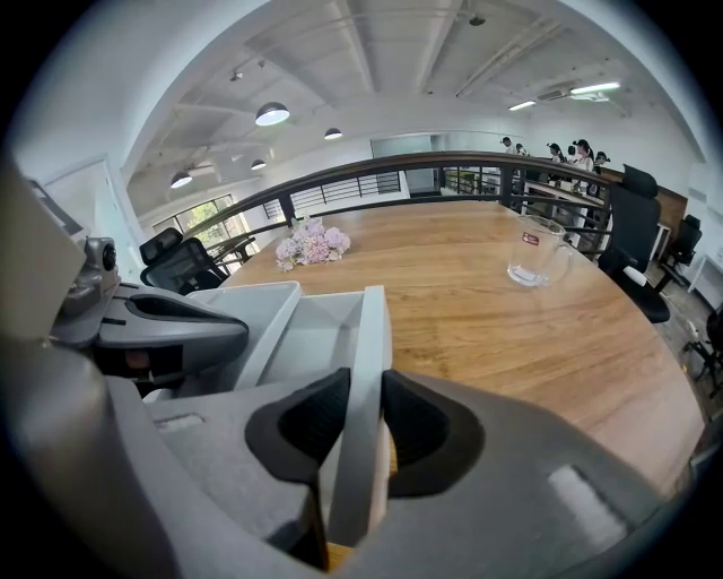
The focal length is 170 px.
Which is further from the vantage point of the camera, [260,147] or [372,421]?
[260,147]

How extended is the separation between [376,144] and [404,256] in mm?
6351

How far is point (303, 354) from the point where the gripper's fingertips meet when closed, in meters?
0.08

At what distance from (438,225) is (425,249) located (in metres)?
0.17

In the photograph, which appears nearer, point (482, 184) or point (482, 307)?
point (482, 307)

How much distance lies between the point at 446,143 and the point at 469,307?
6872mm

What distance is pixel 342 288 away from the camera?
300mm

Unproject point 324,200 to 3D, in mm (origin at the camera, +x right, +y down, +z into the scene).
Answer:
(-1486, -3040, 5773)

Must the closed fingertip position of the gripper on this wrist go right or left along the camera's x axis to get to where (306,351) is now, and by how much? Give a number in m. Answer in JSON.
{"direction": "left", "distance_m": 0.051}

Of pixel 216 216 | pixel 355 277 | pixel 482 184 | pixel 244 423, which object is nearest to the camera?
pixel 244 423

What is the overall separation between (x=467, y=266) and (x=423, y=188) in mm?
6195

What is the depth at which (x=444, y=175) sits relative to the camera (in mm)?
4835

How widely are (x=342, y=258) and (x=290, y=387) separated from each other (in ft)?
1.13

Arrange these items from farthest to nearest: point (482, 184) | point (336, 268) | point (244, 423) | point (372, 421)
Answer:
point (482, 184) > point (336, 268) > point (372, 421) > point (244, 423)

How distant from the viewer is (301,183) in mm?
834

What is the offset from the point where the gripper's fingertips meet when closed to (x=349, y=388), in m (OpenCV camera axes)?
(-0.003, 0.013, -0.008)

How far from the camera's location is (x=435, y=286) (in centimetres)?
26.4

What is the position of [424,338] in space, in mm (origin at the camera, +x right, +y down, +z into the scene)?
(70, 65, 193)

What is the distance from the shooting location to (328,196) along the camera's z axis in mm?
5746

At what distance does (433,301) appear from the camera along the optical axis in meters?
0.24

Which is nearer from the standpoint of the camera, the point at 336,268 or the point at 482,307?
the point at 482,307

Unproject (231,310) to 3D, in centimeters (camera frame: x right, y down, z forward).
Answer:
(-16.4, 3.2, 17.6)

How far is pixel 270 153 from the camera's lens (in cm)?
451.4

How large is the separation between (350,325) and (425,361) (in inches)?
3.53

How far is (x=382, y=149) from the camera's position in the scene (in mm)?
4868

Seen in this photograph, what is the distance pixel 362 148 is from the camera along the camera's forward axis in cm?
484.8

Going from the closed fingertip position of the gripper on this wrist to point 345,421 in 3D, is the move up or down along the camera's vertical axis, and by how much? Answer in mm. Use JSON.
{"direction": "down", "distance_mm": 30}
